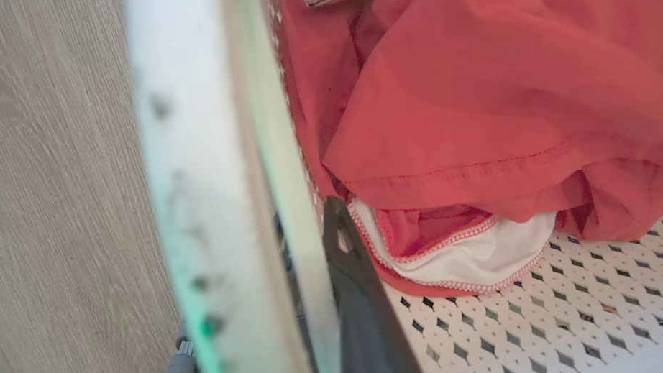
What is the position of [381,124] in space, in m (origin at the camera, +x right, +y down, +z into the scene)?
(0.019, -0.024, 0.135)

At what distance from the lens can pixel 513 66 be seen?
0.113 m

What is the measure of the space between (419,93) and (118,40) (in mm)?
332

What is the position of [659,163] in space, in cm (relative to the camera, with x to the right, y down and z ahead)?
(14.7, -1.0, 15.5)

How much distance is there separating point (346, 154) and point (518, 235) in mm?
96

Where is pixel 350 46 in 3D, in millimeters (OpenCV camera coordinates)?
(8, -60, 147)

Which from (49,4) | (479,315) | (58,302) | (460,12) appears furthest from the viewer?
(58,302)

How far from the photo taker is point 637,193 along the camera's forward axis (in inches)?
6.39

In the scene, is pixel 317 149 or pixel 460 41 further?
pixel 317 149

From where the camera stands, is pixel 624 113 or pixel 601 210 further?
pixel 601 210

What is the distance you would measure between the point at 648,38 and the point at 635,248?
0.354ft

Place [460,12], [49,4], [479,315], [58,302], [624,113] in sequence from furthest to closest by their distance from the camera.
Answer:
[58,302], [49,4], [479,315], [624,113], [460,12]

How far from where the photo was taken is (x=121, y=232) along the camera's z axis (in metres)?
0.371

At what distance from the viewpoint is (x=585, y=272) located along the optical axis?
17.5cm

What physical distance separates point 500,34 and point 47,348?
52.4 cm

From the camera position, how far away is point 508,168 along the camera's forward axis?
0.144 meters

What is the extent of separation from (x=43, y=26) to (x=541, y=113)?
1.364 ft

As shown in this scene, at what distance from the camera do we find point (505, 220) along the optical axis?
169mm

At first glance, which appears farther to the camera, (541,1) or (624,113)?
(624,113)

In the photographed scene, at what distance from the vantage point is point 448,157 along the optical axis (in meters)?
0.142

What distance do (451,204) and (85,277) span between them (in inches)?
15.80

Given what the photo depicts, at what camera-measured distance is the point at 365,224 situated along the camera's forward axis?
161 mm

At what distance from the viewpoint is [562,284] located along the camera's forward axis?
0.172 metres
